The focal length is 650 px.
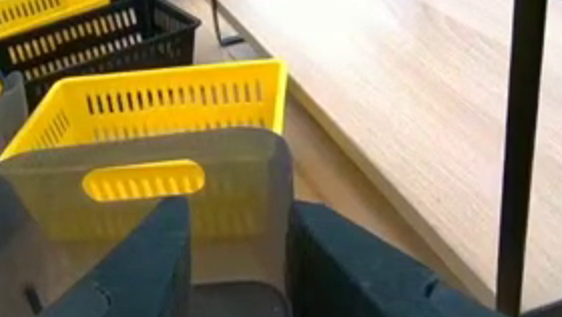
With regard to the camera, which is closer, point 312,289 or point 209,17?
point 312,289

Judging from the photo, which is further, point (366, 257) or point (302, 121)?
point (302, 121)

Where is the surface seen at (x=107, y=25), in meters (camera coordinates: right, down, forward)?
(-0.153, -0.117, 0.552)

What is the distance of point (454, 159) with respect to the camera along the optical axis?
33.0cm

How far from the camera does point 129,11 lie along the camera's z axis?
1.843 feet

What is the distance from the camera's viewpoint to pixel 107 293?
71 millimetres

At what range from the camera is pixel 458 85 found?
40.4 centimetres

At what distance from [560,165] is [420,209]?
74 millimetres

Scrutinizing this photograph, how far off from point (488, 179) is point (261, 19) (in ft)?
0.856

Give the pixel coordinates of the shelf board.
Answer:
(552, 87)

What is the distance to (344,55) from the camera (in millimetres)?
454

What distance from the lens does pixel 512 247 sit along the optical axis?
0.251 m

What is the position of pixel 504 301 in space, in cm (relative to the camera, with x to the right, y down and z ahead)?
(8.0, 5.2, 25.8)

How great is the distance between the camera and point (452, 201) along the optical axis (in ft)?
0.990

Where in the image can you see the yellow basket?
(147,115)

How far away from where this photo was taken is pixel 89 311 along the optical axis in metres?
0.067

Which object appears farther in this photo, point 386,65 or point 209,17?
point 209,17

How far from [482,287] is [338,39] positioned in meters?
0.255

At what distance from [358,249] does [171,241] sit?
0.025 metres
